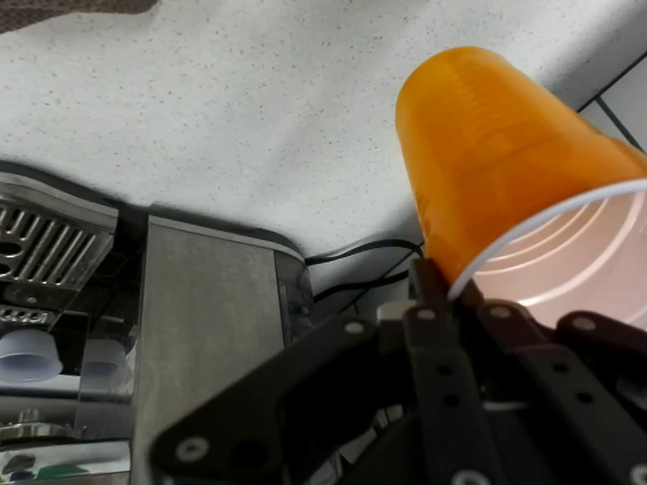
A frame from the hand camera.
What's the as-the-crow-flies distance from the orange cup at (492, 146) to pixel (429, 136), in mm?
32

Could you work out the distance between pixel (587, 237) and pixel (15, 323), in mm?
579

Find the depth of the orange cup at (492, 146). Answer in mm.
148

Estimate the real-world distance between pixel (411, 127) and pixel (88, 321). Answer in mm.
478

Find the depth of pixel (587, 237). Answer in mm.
195

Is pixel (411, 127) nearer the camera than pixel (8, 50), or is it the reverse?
pixel (411, 127)

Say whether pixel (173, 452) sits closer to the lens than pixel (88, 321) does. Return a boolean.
true

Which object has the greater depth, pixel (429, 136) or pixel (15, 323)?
pixel (15, 323)

